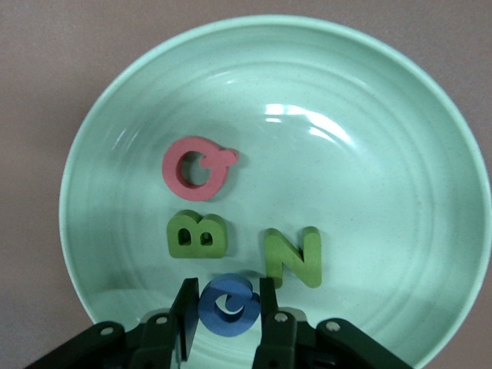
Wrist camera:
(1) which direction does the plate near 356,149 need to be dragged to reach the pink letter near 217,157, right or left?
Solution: left
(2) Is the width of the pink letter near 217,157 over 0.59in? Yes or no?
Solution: yes
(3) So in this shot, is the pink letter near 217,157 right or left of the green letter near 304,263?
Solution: left
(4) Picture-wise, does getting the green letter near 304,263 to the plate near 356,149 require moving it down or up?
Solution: up
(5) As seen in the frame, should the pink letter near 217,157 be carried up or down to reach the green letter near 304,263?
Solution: down
